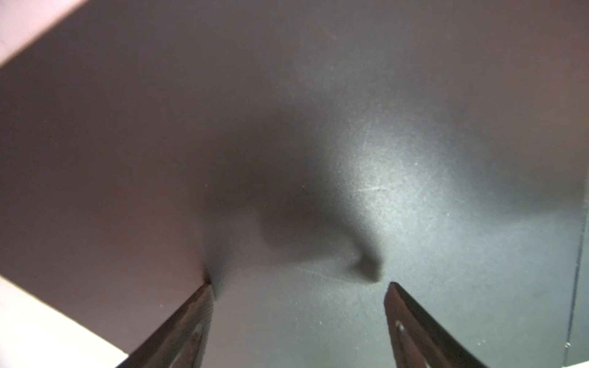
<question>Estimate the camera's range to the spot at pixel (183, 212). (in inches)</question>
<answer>3.1 inches</answer>
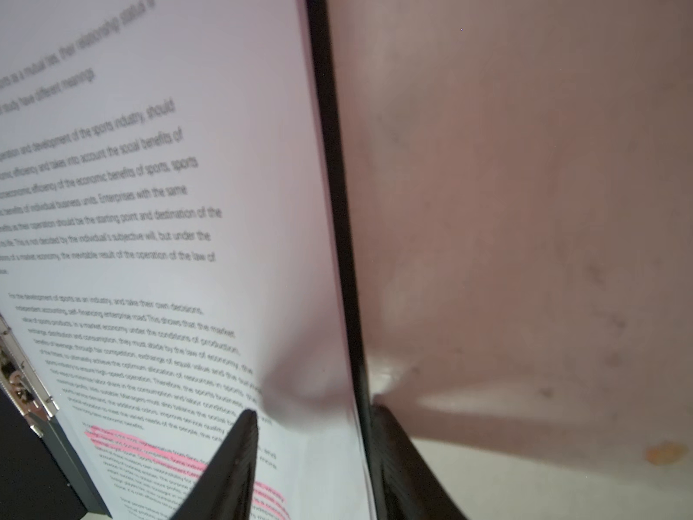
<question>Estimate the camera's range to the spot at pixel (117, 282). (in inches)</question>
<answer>3.9 inches</answer>
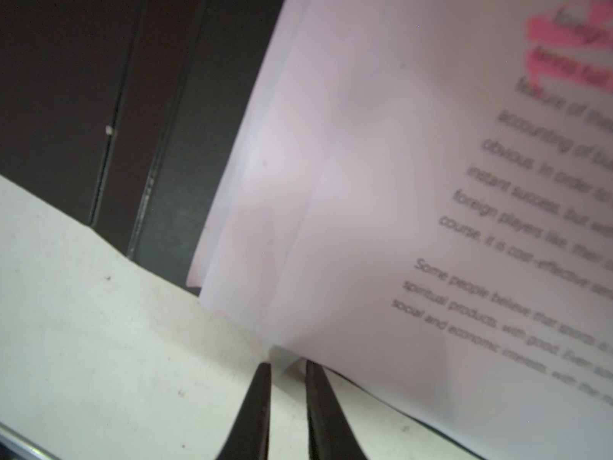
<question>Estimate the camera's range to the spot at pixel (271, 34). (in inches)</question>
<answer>2.7 inches</answer>
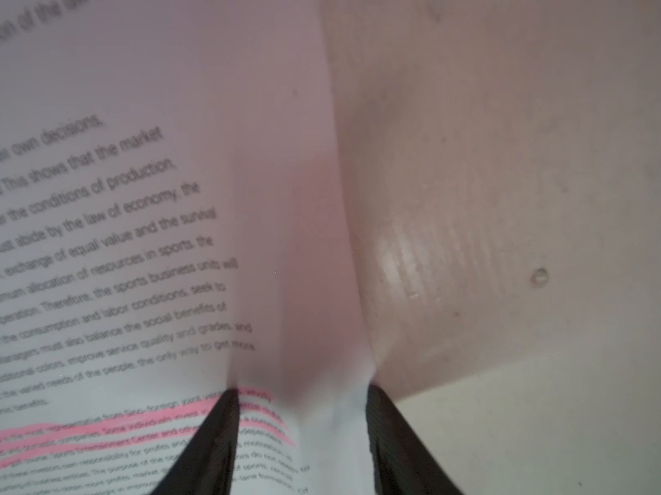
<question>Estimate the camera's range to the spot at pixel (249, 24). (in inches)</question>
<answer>2.2 inches</answer>
